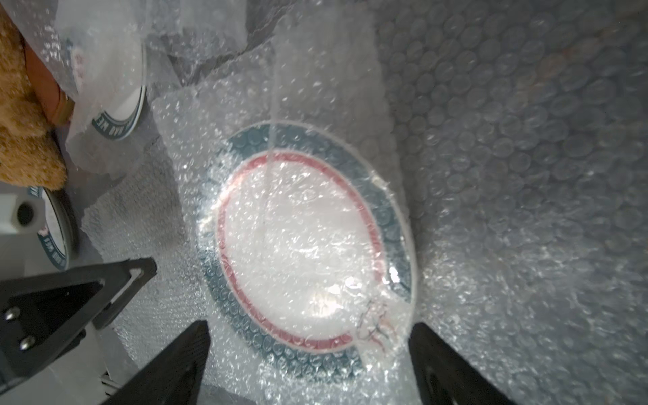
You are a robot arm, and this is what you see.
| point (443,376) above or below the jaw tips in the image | below |
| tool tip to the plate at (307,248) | 9 cm |
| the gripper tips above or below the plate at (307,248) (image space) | below |
